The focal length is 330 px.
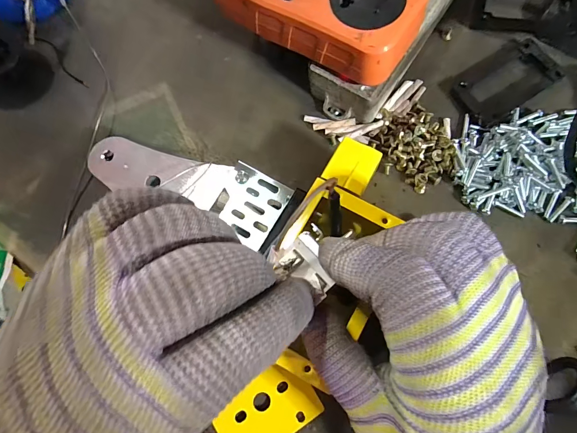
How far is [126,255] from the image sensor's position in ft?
0.323

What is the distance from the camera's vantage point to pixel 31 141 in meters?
0.255

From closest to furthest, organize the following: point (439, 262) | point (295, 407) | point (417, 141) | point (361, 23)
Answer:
1. point (439, 262)
2. point (361, 23)
3. point (295, 407)
4. point (417, 141)

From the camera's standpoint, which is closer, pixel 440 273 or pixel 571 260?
pixel 440 273

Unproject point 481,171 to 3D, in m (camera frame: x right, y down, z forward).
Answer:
(0.133, -0.031, 0.210)

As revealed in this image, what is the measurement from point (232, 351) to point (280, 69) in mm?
217

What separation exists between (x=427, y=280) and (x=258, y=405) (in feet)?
0.485

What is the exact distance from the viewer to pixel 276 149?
0.237 metres

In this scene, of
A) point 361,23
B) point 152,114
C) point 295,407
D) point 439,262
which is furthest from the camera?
point 152,114

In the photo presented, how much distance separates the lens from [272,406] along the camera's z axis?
19.7 centimetres

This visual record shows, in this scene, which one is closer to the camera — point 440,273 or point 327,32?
point 440,273

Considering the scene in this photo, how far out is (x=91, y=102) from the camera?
0.257 meters

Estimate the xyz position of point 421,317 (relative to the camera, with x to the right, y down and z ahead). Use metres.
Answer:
(0.041, 0.031, 0.096)

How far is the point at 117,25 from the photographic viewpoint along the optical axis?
281mm

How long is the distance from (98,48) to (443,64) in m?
0.268

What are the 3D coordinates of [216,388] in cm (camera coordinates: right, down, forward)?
(-1.9, 4.7, 9.1)

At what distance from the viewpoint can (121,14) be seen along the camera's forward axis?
0.285 metres

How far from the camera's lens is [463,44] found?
0.240 metres

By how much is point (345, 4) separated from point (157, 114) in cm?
15.5

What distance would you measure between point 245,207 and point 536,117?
213 millimetres

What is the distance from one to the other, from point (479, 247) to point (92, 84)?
282 mm

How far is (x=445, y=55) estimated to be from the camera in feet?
0.787
